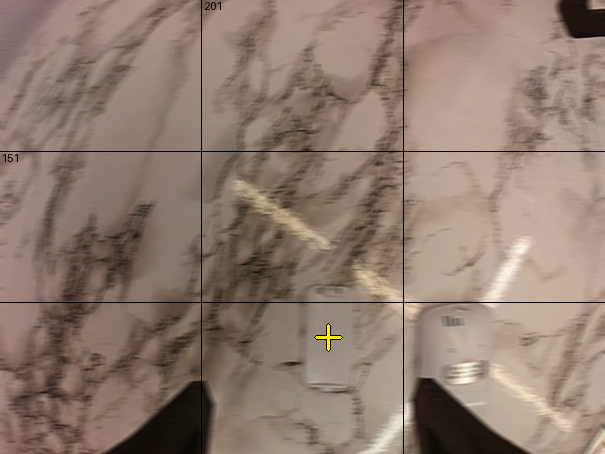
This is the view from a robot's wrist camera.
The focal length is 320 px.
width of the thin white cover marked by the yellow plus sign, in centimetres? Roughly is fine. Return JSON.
{"estimate_cm": 3}

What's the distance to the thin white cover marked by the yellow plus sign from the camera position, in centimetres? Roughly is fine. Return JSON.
{"estimate_cm": 17}

